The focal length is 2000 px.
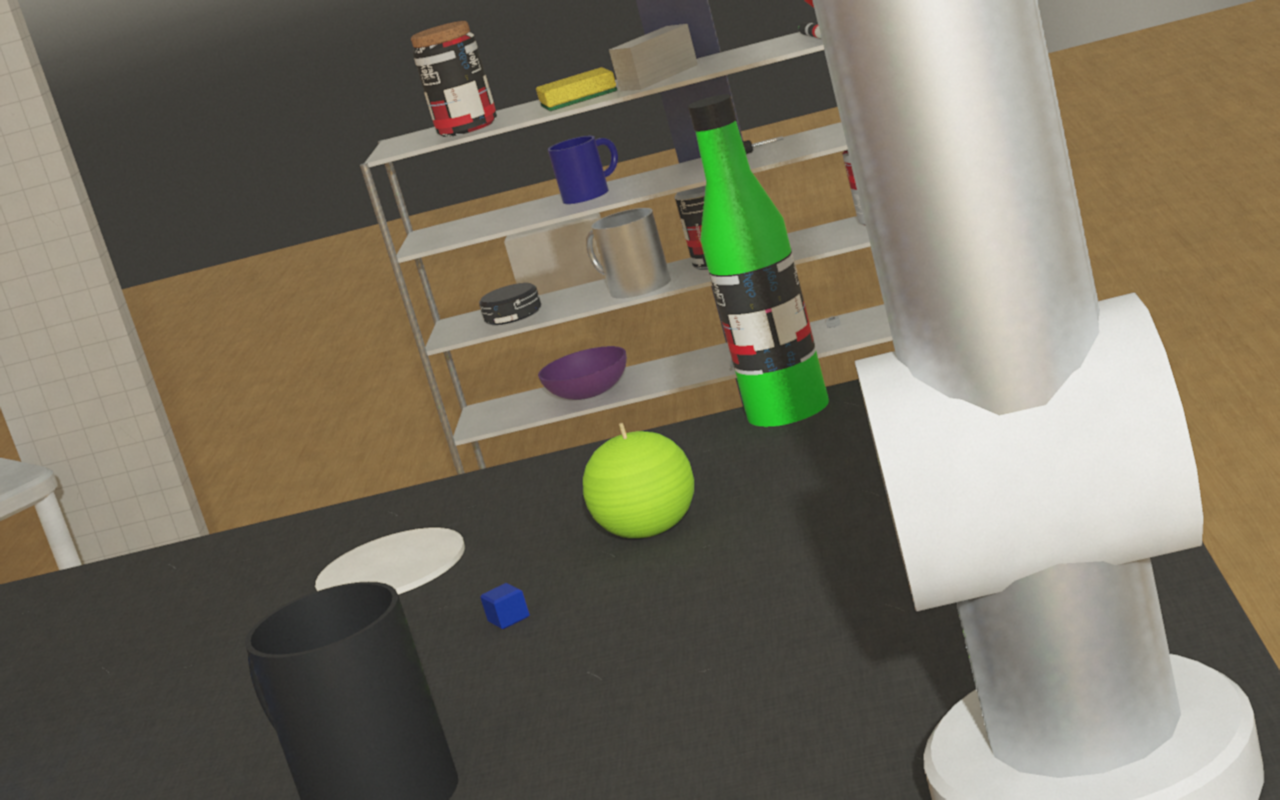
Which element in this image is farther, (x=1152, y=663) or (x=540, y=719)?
(x=540, y=719)

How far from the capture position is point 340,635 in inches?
41.46

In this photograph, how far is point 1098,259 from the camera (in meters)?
3.782

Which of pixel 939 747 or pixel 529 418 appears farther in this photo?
pixel 529 418

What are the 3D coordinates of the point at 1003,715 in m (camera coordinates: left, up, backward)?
(-0.151, -0.131, -0.833)

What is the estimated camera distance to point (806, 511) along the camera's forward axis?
1258mm

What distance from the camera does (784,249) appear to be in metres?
1.392

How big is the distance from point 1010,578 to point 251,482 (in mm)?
3196

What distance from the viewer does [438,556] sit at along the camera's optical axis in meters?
1.341

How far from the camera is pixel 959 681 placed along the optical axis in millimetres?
1000

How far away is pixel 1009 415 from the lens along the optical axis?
2.539 ft

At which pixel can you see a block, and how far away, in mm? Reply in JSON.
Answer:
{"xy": [504, 606], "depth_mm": 1206}

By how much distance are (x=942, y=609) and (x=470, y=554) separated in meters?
0.380

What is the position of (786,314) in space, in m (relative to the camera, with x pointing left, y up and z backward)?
(-0.102, 0.060, -1.397)

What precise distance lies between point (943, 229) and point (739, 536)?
0.519 meters

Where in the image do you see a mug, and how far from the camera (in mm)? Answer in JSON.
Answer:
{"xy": [350, 697], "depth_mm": 981}

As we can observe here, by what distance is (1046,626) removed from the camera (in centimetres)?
80.3

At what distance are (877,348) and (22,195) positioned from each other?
162.4 cm

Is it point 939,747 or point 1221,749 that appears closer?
point 1221,749
